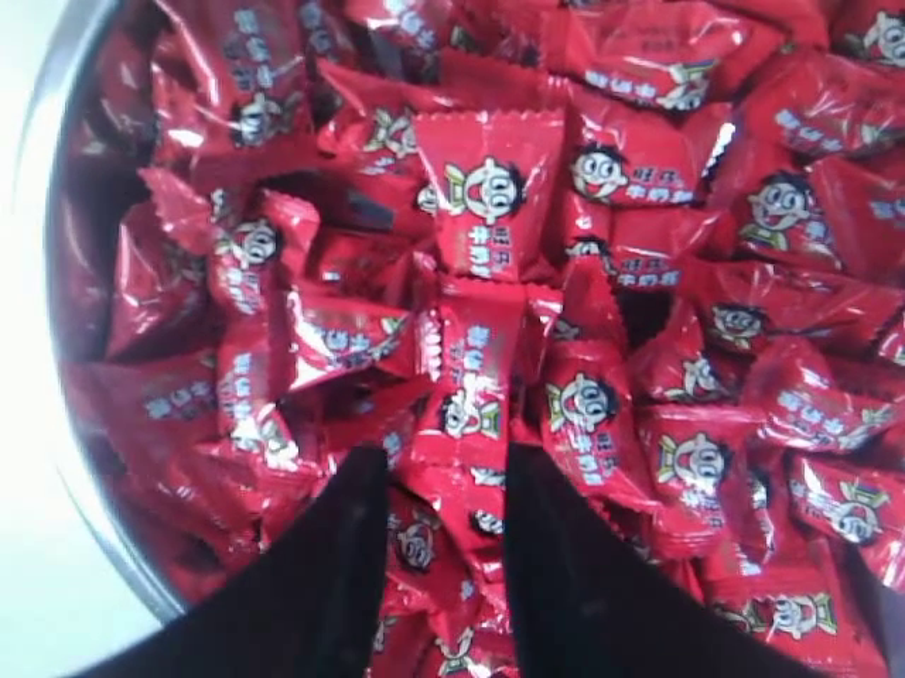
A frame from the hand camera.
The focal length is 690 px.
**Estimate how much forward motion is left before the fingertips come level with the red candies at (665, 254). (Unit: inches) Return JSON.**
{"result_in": 2}

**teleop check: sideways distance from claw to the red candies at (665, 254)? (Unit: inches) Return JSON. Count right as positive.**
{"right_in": 2}

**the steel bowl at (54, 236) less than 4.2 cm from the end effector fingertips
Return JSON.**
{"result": false}

